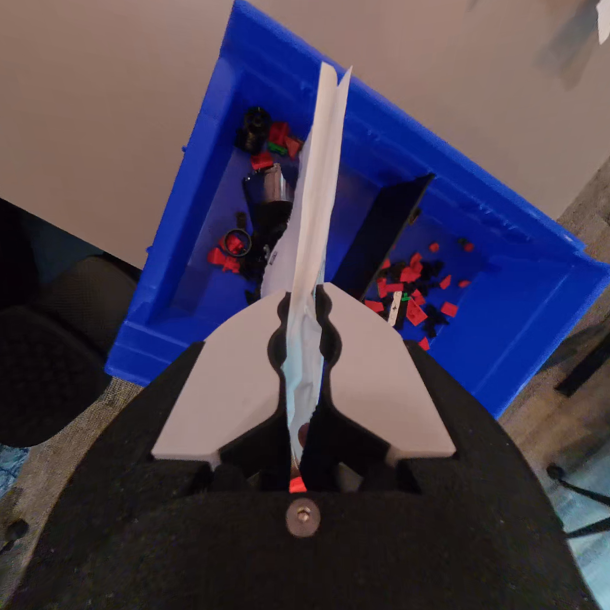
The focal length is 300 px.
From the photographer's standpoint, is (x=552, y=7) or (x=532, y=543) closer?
(x=532, y=543)

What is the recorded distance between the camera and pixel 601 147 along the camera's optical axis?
28.1 cm

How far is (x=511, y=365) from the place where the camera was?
0.236 metres

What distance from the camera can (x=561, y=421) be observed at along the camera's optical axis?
4.363 ft

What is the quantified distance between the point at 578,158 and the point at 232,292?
0.351 m

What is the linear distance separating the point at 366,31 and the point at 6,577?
2.095 metres

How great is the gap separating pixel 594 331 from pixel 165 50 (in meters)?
1.637

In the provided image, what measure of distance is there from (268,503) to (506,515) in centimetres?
4.3

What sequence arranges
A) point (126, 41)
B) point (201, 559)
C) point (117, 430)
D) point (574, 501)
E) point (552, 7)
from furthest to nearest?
point (574, 501) → point (552, 7) → point (126, 41) → point (117, 430) → point (201, 559)

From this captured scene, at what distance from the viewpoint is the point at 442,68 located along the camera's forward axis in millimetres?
247

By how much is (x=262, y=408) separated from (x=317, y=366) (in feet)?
0.256

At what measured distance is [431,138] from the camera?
16.3 centimetres

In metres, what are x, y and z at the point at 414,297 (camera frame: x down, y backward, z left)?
(-0.006, -0.298, -0.111)

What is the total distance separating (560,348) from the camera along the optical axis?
120.2 cm

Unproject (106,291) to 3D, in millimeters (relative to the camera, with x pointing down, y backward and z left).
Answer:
(-12, -310, 206)

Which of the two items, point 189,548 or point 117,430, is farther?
point 117,430

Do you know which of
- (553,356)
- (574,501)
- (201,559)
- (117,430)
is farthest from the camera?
(574,501)

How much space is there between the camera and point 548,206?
0.962 ft

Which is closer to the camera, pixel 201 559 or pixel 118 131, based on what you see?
pixel 201 559

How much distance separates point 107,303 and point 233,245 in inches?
6.42

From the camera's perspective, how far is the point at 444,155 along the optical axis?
169 millimetres

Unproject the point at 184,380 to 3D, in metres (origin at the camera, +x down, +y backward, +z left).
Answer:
(0.021, -0.080, 0.033)

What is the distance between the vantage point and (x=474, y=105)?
0.847 ft
